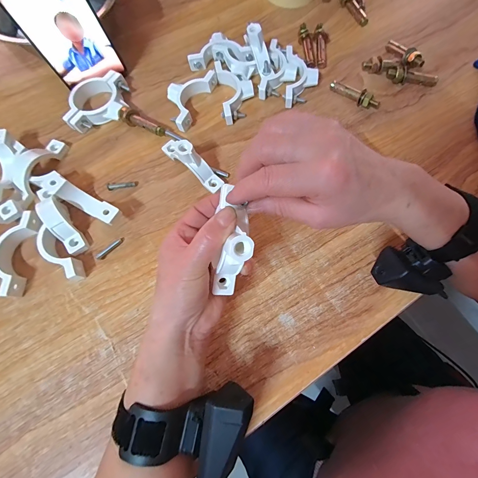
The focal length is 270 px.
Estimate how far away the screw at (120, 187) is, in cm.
31.9
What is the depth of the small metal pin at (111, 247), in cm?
29.6
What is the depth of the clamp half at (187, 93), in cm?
34.8
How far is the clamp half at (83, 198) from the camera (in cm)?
29.9
